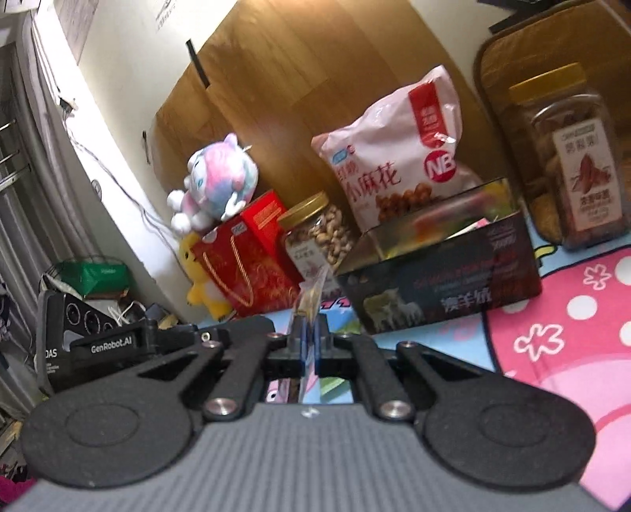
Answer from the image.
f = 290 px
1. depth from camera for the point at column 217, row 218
53.0 centimeters.
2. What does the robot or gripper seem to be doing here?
It seems to be holding a piece of clear plastic between its jaws over a cluttered table.
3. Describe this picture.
A black gripper points toward a tabletop crowded with snack containers, a pink and white bag, boxes and soft toys, with a wooden board behind them.
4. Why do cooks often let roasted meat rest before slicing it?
So it keeps more of its juices
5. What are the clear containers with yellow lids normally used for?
Storing dry food or snacks
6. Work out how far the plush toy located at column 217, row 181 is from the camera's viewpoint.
49.1 centimeters.
